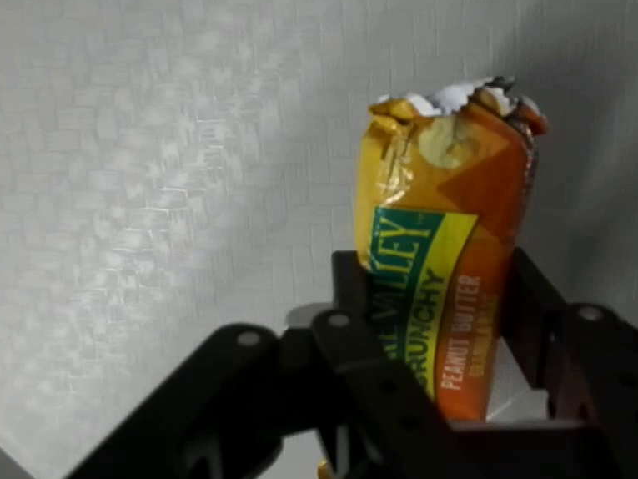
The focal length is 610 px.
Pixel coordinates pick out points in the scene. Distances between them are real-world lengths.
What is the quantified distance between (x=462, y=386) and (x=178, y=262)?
13.0cm

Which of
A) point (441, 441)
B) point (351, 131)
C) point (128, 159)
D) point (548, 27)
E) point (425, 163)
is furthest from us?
point (128, 159)

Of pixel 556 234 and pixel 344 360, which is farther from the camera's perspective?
pixel 556 234

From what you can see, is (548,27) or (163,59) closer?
(548,27)

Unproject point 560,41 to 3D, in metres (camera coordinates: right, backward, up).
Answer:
(0.078, -0.194, 0.064)

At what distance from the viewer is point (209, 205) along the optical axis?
236 millimetres

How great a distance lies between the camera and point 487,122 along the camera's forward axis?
136mm

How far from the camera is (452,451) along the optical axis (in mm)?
81

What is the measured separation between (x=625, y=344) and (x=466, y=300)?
0.149 ft

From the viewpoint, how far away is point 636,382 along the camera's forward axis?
9.7cm

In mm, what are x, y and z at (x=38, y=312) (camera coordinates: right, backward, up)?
(-122, -266, -32)

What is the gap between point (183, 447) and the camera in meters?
0.094

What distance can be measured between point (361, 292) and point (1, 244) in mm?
187

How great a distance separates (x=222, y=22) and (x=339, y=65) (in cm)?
4.5

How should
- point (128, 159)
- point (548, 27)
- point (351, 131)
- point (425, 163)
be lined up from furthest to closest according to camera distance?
point (128, 159) > point (351, 131) > point (548, 27) > point (425, 163)

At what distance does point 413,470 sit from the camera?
3.05 inches

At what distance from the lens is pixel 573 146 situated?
7.99 inches

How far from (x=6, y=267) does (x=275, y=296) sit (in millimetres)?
120

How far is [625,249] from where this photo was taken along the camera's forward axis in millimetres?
209

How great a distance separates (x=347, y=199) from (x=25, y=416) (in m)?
0.185

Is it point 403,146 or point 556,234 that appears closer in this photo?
point 403,146

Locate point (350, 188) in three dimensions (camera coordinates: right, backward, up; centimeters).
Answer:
(1.2, -22.3, 1.9)

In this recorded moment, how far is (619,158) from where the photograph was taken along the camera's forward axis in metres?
0.201
